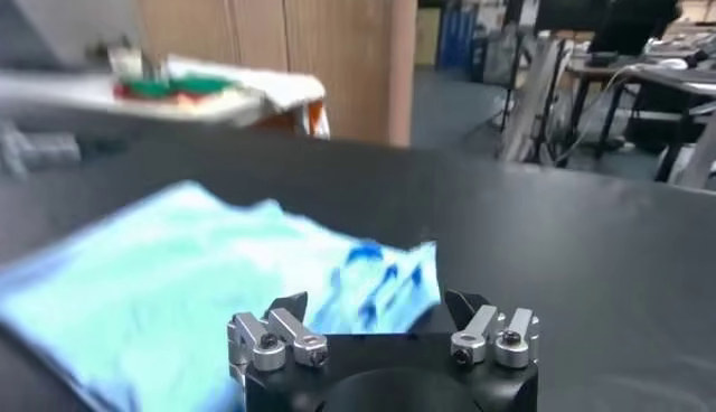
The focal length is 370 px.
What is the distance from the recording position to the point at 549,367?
0.928 feet

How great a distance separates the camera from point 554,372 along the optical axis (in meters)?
0.279

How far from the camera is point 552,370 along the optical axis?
281 millimetres

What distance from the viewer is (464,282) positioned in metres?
0.378

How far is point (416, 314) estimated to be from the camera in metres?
0.324

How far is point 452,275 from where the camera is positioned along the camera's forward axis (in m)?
0.388
